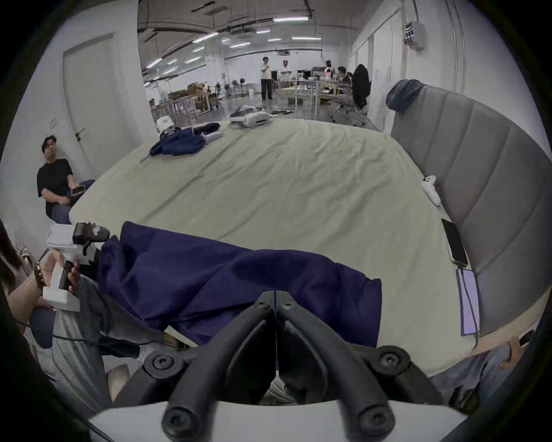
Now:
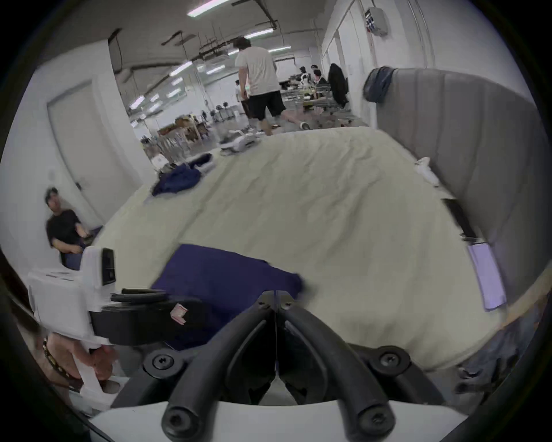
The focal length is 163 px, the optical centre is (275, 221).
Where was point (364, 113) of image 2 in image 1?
[379, 120]
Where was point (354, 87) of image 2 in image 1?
[375, 93]
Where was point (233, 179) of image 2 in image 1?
[237, 153]
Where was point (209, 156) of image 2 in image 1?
[216, 126]
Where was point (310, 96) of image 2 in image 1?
[330, 90]
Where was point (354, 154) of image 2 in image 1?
[364, 154]
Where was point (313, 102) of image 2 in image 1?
[331, 97]
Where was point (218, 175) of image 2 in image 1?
[223, 145]
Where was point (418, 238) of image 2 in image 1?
[414, 250]
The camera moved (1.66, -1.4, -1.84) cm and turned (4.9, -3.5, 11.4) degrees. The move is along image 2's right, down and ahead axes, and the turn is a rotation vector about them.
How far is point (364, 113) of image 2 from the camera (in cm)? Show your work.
In image 1: (379, 120)
Lens distortion: too large to triangulate
Estimated depth ≈ 242.6 cm
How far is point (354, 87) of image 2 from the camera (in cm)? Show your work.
In image 1: (375, 93)
Lens distortion: too large to triangulate
Estimated depth ≈ 248.2 cm
